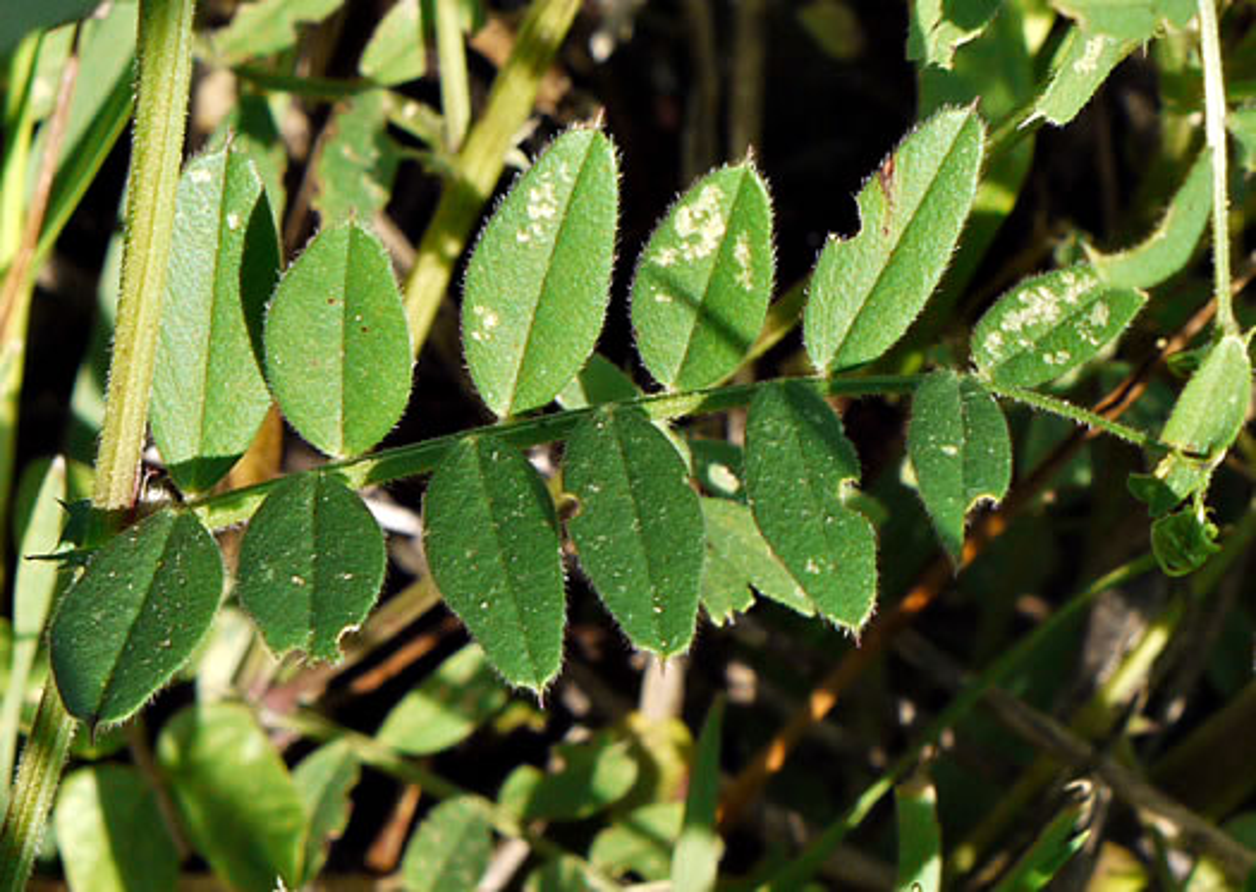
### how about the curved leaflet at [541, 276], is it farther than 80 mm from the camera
yes

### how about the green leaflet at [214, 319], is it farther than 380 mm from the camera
no

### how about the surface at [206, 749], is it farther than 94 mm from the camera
yes

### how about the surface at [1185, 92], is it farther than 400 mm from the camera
no

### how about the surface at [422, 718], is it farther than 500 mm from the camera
no

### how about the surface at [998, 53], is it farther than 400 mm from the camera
no

